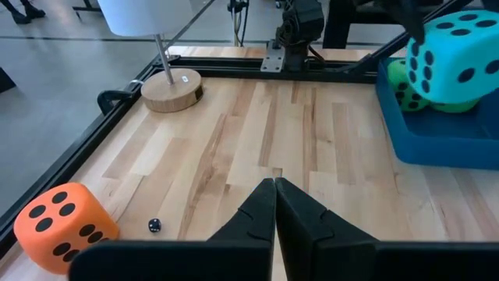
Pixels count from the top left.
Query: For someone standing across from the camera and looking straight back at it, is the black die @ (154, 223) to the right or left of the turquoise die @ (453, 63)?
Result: Right
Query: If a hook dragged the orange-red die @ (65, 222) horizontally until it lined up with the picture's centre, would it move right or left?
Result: Right
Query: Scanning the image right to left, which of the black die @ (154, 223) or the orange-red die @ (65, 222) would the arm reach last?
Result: The orange-red die
